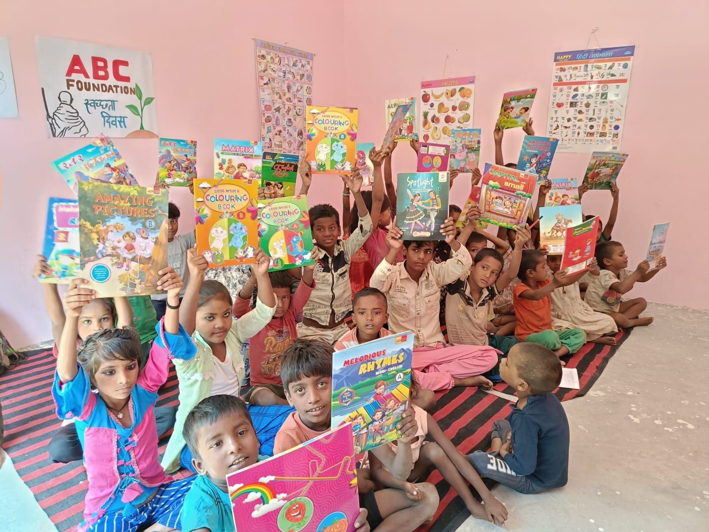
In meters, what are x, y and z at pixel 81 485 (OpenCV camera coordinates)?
(-1.13, 0.91, 1.90)

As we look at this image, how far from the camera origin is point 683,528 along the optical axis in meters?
1.66

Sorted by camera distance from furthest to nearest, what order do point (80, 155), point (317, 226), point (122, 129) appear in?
point (122, 129) → point (317, 226) → point (80, 155)

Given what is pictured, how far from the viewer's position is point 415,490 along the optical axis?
4.95 feet

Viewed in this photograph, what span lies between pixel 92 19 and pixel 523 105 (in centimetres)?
322

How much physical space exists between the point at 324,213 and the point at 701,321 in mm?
3204

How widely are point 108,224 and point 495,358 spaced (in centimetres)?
221

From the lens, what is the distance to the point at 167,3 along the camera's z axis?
3.76 m

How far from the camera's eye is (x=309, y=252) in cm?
219

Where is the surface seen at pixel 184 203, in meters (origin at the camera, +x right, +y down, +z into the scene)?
(-1.49, -0.55, 4.02)

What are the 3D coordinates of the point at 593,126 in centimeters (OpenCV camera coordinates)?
(213, -124, 410)

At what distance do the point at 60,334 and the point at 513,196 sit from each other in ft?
7.99

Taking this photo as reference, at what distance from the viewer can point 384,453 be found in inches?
59.9

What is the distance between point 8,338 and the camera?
10.6 ft

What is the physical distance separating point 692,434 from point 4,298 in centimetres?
421

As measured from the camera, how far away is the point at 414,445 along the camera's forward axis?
1.73 metres

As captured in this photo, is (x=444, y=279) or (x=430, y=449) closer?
(x=430, y=449)

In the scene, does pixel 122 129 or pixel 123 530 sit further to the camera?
pixel 122 129

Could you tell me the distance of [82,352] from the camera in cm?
153

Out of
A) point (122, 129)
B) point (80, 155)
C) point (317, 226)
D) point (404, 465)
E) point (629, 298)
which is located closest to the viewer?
point (404, 465)

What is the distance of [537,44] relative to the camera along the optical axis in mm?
4254

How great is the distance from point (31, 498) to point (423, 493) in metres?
1.55

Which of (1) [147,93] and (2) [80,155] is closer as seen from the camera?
(2) [80,155]
